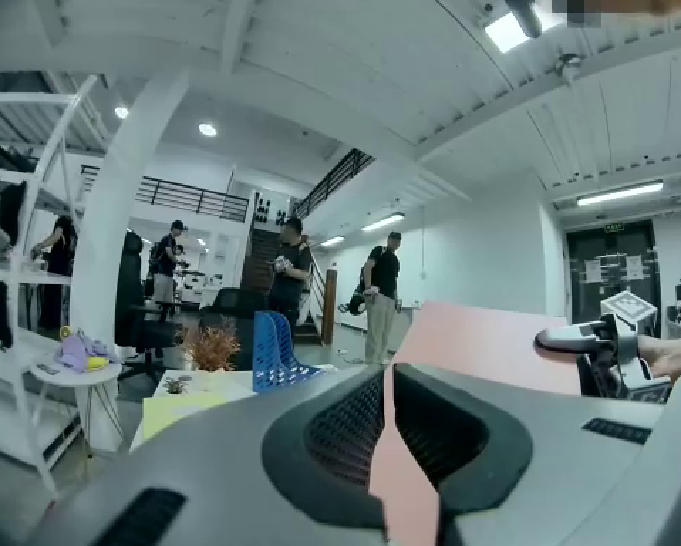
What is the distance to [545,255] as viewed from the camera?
1.725 meters

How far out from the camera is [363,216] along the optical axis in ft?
14.001

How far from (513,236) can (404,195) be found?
180.6 cm

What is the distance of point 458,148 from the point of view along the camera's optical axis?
1.923m

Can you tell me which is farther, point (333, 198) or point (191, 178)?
point (191, 178)

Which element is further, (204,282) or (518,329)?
(204,282)

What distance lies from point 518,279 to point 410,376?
9.063 feet

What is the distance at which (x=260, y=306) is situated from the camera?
139.7 cm

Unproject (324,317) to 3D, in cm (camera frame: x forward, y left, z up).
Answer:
(348.3, 26.0, -72.3)

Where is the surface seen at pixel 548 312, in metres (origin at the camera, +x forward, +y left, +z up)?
(1.690, -2.251, -0.476)

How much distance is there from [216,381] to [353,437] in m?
0.846

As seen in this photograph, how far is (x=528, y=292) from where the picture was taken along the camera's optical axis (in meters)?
1.858

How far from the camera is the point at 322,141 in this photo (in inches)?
200.37

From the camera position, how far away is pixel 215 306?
1.254 meters

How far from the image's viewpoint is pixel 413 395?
85 mm

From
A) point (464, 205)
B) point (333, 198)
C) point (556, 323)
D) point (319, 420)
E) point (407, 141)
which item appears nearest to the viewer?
point (319, 420)

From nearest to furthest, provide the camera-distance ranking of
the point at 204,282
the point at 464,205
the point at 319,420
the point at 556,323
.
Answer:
the point at 319,420, the point at 556,323, the point at 464,205, the point at 204,282

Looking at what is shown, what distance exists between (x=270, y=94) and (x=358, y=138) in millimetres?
859

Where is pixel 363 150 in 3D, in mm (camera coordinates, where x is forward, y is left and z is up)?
(1963, -195, 1237)

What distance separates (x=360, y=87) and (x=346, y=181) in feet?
6.924

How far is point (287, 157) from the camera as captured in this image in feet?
19.093

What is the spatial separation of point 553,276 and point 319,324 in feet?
11.837

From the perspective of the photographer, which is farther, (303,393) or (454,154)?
(454,154)
